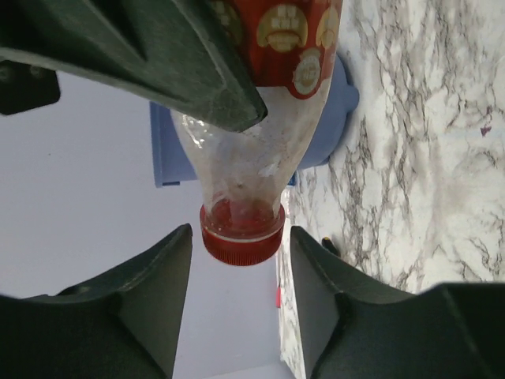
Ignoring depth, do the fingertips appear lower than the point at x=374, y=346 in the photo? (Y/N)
N
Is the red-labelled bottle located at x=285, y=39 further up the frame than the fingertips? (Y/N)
Y
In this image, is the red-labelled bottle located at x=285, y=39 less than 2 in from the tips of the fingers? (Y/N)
N
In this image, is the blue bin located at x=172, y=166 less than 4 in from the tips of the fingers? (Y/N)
N
